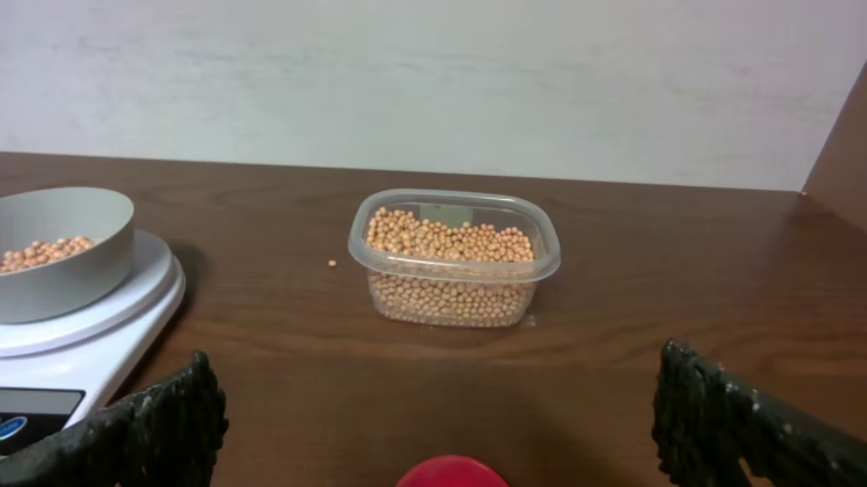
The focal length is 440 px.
Query: Is the gripper going to be short of the scale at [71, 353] even after moving 30 cm in the direction it points? Write 1 for yes and 0 for no.
Result: 0
Query: Check whether the bowl at [46, 215] sits less than 90 cm away from the jaw tips. Write 1 for yes and 0 for no.
Result: 1
Query: Is the gripper to the left of the scale in the image? Write 1 for yes and 0 for no.
Result: 0
